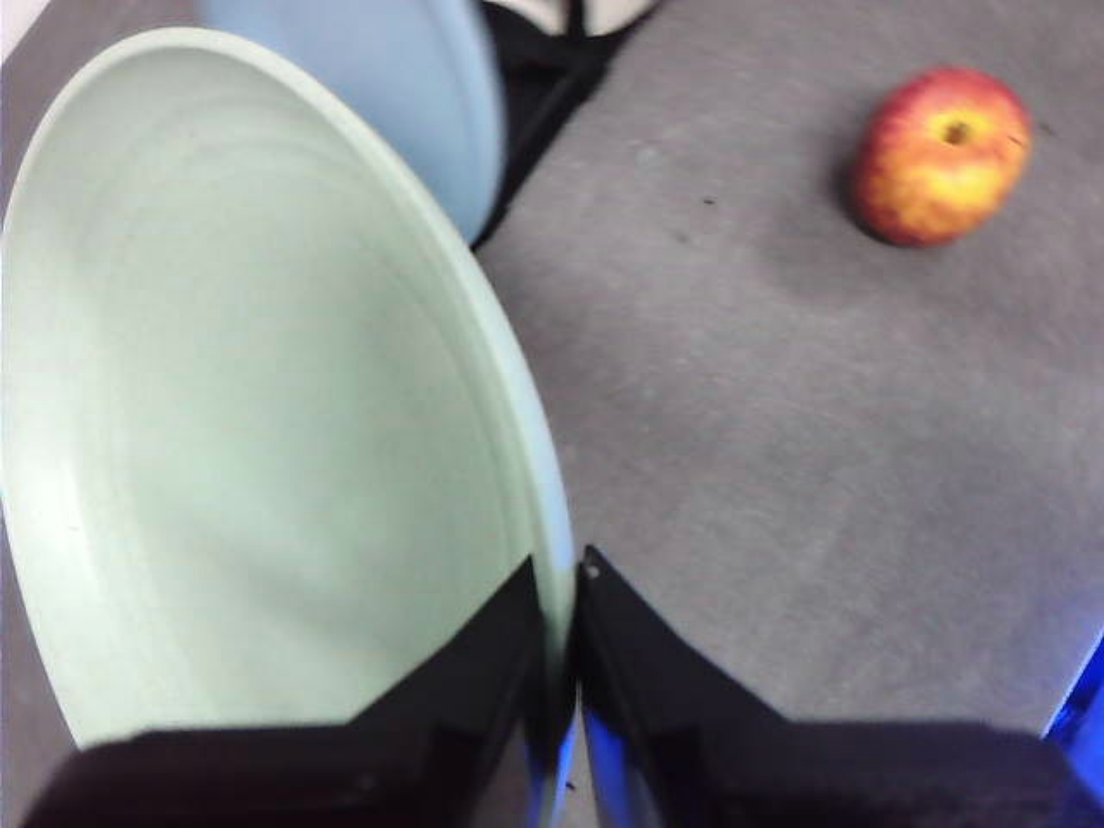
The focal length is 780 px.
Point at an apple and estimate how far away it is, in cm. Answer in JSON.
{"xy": [944, 147], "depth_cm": 33.3}
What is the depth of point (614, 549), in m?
0.393
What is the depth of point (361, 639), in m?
0.175
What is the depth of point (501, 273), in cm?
44.5
